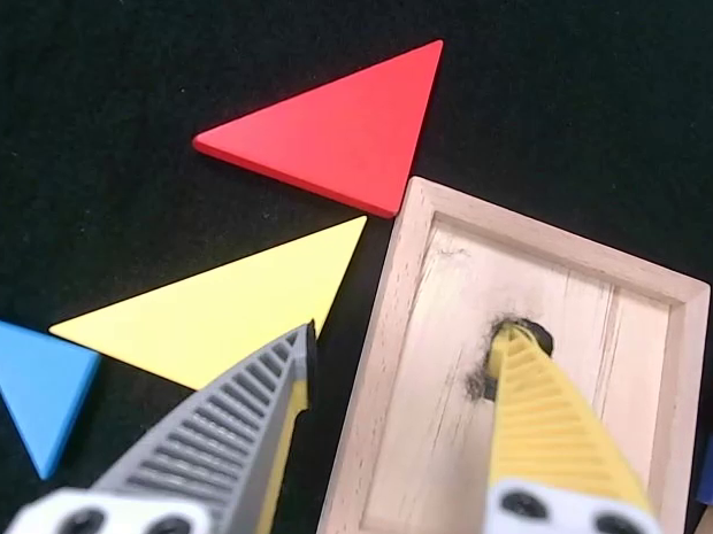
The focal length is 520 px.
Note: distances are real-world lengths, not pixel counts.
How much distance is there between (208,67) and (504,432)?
0.137 meters

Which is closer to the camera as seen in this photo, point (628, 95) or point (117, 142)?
point (117, 142)

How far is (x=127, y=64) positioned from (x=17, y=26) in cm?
3.3

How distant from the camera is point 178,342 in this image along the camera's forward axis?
14.5 centimetres

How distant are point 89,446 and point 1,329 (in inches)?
1.52

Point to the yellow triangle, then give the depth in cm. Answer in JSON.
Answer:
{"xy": [225, 312], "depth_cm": 14.9}

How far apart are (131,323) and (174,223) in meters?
0.033

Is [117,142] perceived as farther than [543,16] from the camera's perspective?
No

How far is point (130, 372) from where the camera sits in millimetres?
146

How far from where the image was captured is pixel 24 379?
0.133m

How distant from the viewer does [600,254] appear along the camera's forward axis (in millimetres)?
184

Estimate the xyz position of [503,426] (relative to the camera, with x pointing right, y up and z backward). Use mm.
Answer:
(31, -34, -113)

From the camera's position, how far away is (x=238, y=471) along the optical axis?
0.082m

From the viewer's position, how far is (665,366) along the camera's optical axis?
0.188 metres

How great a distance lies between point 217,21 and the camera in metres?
0.169

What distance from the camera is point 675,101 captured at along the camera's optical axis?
210mm

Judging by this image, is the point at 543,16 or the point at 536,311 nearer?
the point at 536,311

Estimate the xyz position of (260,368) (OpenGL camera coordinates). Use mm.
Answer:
(-20, -21, -110)
